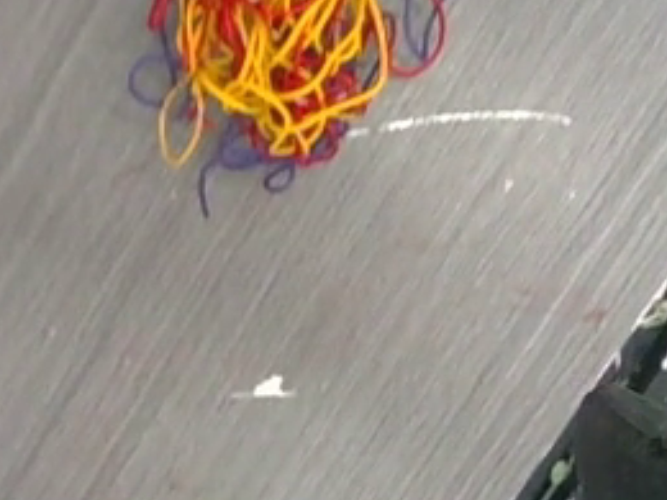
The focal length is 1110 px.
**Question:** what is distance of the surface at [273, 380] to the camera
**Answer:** 41.1 cm

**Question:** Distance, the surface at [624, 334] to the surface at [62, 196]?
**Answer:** 21.1 cm

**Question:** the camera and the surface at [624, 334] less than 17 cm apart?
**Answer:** No

